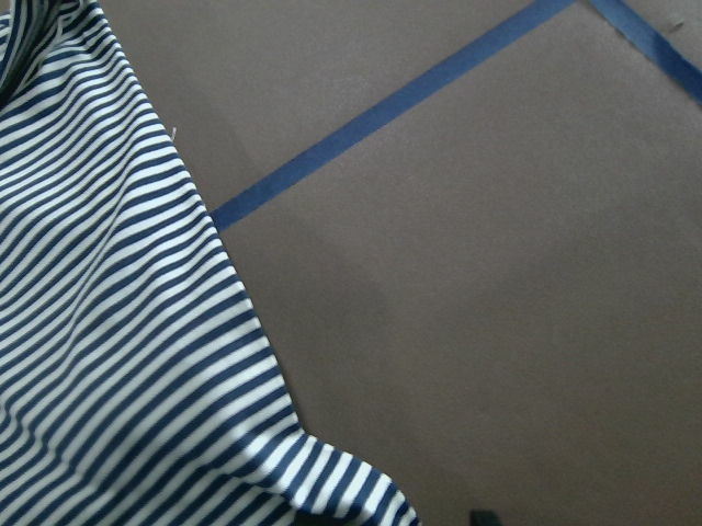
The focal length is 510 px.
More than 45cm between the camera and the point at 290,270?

no

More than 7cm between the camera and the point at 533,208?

yes

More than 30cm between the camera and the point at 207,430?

no

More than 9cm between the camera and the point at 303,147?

yes

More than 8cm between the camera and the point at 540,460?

yes

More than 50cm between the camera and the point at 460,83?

no

